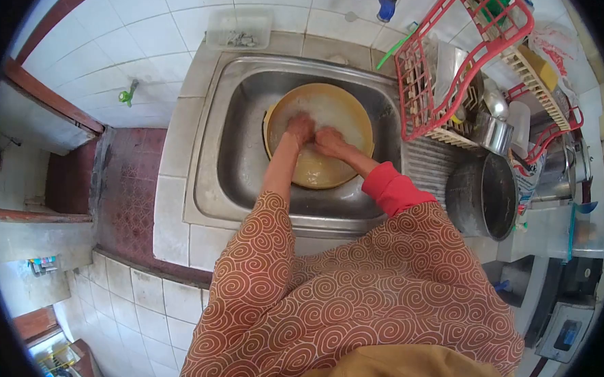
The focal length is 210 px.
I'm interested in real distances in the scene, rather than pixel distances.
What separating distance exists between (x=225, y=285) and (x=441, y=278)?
25.5 centimetres

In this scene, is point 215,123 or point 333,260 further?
point 215,123

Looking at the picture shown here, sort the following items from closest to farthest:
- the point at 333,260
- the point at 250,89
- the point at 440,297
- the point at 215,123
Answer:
the point at 440,297 < the point at 333,260 < the point at 215,123 < the point at 250,89

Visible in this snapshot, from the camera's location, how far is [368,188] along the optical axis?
0.387m

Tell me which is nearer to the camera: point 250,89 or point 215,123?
point 215,123

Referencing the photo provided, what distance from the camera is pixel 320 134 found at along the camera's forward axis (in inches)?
19.23

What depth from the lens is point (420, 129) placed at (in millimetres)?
402

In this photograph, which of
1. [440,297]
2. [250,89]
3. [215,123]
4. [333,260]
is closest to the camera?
[440,297]

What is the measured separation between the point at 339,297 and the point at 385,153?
454 millimetres

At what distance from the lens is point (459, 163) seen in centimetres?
50.1

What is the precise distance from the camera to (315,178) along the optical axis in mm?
504

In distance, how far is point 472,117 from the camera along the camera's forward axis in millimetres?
450

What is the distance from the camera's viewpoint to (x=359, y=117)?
49.7 cm

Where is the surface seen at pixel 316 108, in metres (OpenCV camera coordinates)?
(0.038, -0.209, 0.518)

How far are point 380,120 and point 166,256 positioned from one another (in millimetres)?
681

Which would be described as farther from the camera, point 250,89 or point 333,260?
point 250,89

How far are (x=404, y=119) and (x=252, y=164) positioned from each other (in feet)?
1.410

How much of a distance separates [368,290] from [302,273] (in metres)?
0.133

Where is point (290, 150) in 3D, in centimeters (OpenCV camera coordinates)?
(-2.3, -7.4, 40.8)

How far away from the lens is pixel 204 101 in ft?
1.414

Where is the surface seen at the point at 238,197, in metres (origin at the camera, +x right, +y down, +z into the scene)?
(-0.163, 0.023, 0.524)

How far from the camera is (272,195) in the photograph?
0.316 meters

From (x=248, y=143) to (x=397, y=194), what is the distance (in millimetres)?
410
